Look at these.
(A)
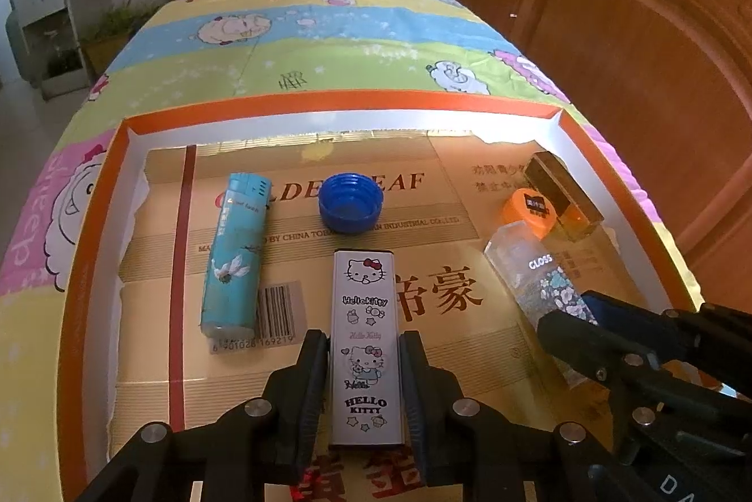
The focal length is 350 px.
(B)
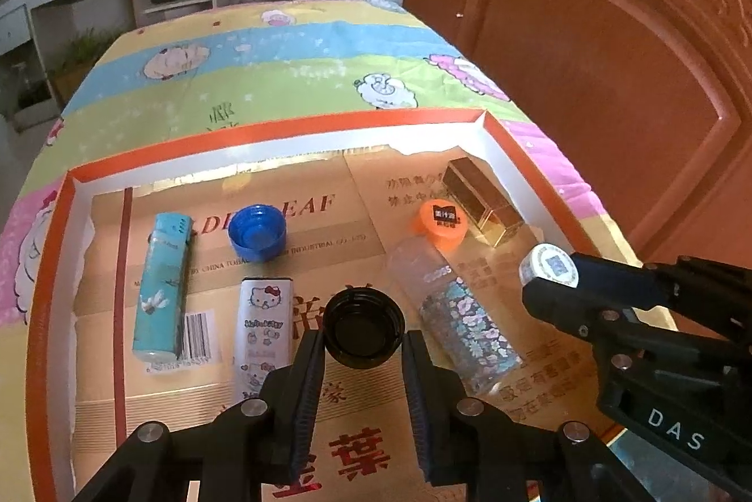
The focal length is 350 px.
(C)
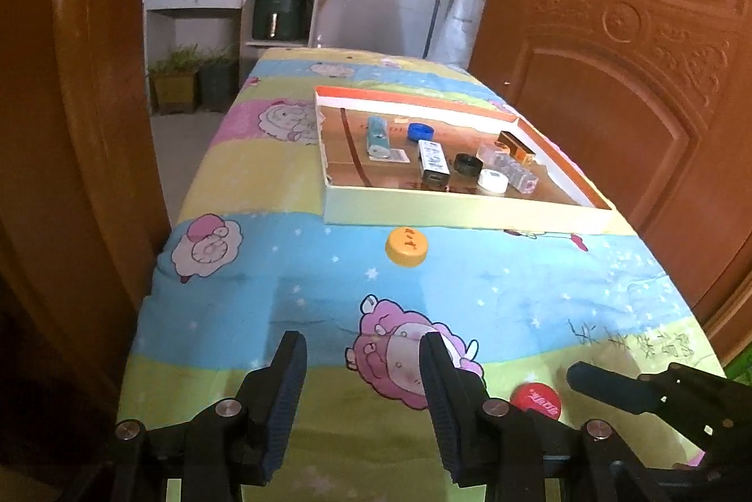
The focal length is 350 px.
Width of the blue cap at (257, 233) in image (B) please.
0.031 m
